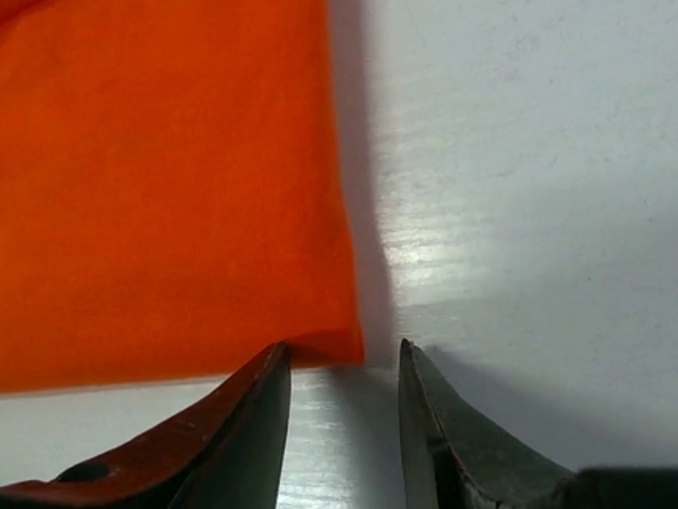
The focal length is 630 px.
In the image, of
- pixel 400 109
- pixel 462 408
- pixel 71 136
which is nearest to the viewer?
pixel 462 408

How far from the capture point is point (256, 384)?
11.7cm

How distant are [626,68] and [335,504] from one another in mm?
123

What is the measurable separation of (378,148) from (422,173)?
0.014 m

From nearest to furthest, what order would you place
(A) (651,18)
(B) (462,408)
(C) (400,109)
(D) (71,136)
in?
(B) (462,408) < (A) (651,18) < (C) (400,109) < (D) (71,136)

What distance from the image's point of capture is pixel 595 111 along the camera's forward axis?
0.458 feet

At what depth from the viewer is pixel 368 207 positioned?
0.160 metres

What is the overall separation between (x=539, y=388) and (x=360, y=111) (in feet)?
0.267

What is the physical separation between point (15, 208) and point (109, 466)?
5.37 inches

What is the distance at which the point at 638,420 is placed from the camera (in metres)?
0.128

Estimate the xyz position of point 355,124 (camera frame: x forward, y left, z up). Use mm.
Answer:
(164, -4, 33)

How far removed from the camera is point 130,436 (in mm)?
182

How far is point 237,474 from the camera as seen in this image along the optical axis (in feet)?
0.312

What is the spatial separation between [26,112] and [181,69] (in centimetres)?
5.6

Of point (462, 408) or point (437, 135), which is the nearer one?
point (462, 408)

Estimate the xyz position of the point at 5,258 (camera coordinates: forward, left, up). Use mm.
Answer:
(188, 98, -1)

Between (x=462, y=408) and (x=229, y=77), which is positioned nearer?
(x=462, y=408)

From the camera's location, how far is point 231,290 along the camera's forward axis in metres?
0.156

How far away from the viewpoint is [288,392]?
0.150 metres

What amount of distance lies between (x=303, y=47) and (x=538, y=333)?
0.297 ft

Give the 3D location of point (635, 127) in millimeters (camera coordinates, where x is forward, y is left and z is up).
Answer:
(136, -65, 28)

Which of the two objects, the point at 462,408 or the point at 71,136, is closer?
the point at 462,408

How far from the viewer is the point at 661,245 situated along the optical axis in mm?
131
